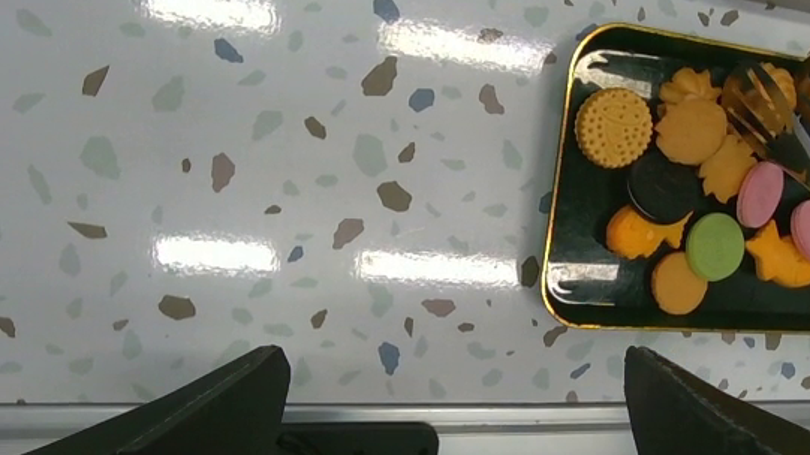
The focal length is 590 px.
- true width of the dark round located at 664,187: 1.9 inches.
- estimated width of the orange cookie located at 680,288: 1.3 inches.
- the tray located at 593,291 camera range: 15.1 inches.
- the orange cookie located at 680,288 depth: 15.3 inches.
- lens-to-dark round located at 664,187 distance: 13.9 inches.
